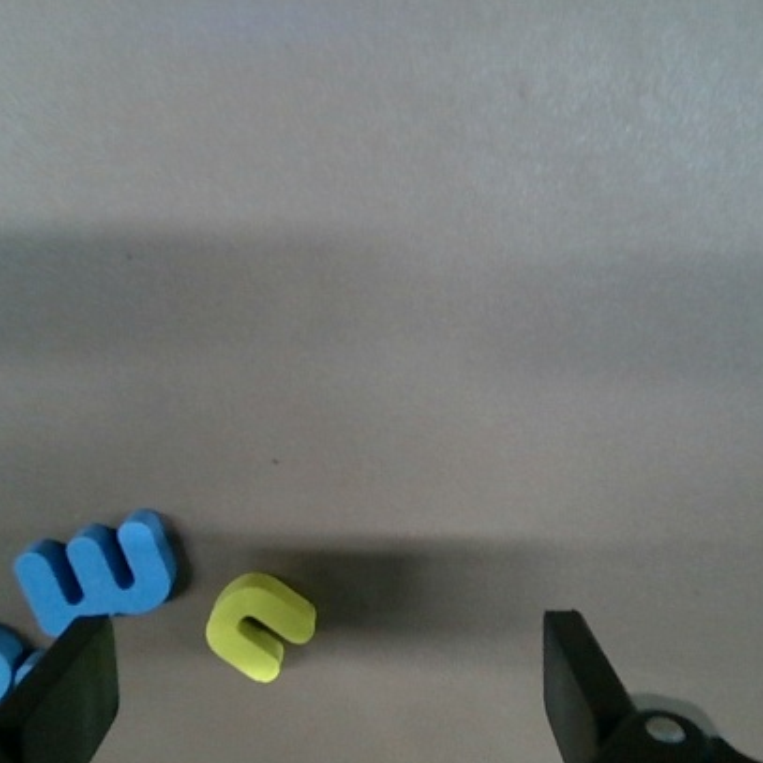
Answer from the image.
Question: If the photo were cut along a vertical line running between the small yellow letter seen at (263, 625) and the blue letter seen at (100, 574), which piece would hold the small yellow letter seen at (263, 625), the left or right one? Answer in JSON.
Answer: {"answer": "right"}

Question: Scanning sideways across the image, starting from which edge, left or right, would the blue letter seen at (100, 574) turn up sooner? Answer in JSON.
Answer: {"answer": "left"}

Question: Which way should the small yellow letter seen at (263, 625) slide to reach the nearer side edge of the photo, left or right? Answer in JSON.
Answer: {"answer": "left"}

